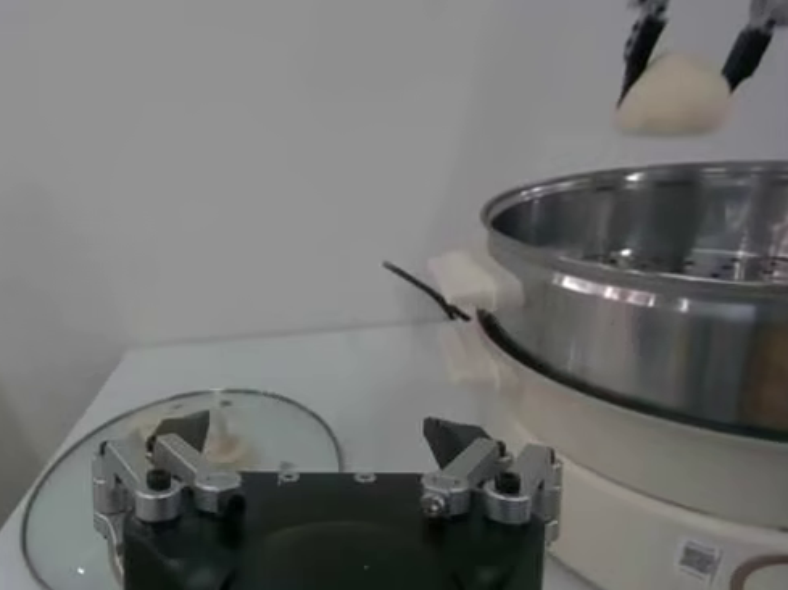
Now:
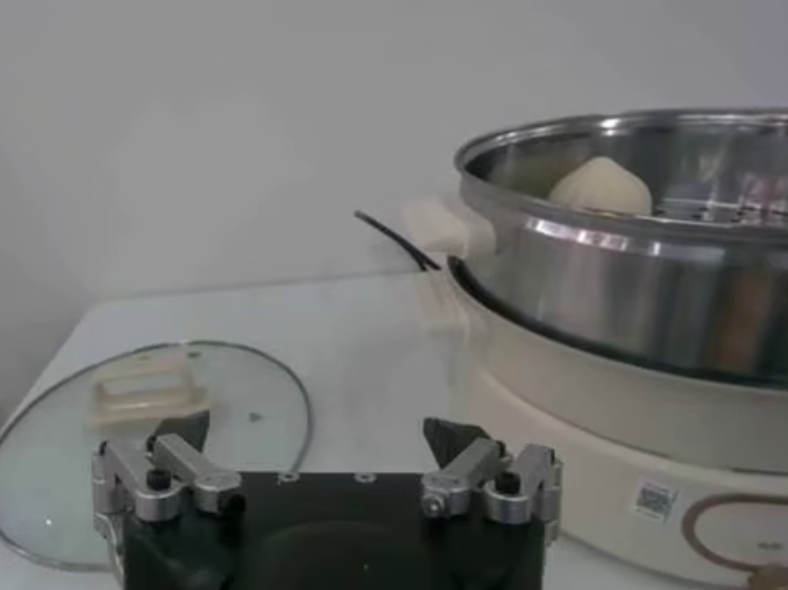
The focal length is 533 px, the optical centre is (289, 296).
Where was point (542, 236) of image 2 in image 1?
[568, 291]
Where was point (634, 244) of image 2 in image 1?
[661, 300]
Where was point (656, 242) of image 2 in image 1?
[684, 299]
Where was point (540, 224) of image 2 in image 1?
[566, 280]
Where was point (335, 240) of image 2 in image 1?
[364, 290]
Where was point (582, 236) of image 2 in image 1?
[609, 292]
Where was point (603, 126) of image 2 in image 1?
[627, 180]
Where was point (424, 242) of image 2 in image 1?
[452, 295]
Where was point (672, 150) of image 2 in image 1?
[697, 202]
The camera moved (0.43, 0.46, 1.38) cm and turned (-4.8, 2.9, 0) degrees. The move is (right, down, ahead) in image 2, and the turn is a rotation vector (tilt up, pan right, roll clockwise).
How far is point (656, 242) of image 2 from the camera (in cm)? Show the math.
Match in image 1: (684, 299)
Lens distortion: small
With the camera's turn undone = (684, 299) rotated by (4.8, -2.9, 0) degrees = (645, 255)
Parallax in y = 255 - 242 = 13 px
Pixels from centre = 255 - 296 = -41 px
Depth = (focal length × move down - pixels from centre × move ahead) / parallax = (533 × 0.46 - (-41) × 1.38) / 13 = (245.18 - (-56.58)) / 13 = 301.76 / 13 = 23.2 cm
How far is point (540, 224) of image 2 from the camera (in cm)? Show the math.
Match in image 1: (566, 280)
Lens distortion: small
With the camera's turn undone = (566, 280) rotated by (4.8, -2.9, 0) degrees = (534, 236)
Parallax in y = 236 - 224 = 12 px
Pixels from centre = 236 - 296 = -60 px
Depth = (focal length × move down - pixels from centre × move ahead) / parallax = (533 × 0.46 - (-60) × 1.38) / 12 = (245.18 - (-82.8)) / 12 = 327.98 / 12 = 27.3 cm
